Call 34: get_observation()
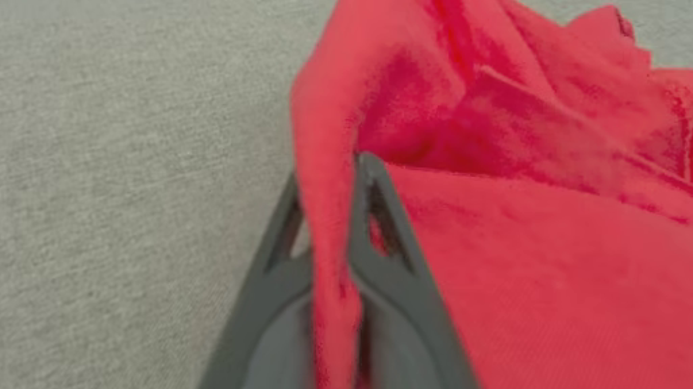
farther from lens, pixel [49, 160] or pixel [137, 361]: pixel [49, 160]
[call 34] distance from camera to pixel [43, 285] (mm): 173
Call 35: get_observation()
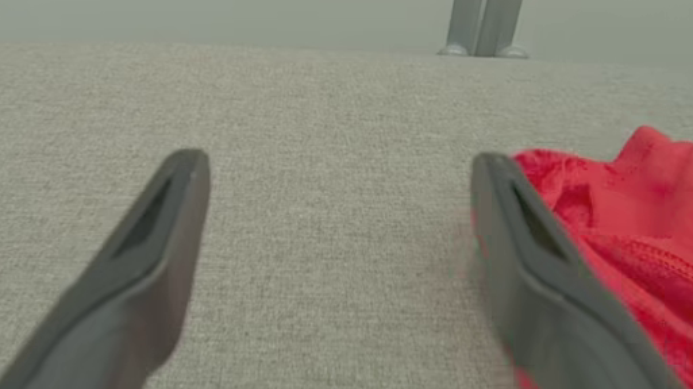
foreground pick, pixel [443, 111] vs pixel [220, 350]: pixel [220, 350]
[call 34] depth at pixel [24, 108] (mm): 222
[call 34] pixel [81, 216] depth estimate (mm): 190
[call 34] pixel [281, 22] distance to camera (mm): 275
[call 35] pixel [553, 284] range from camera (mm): 82
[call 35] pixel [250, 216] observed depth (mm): 274
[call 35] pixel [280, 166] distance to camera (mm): 303
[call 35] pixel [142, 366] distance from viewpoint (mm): 79
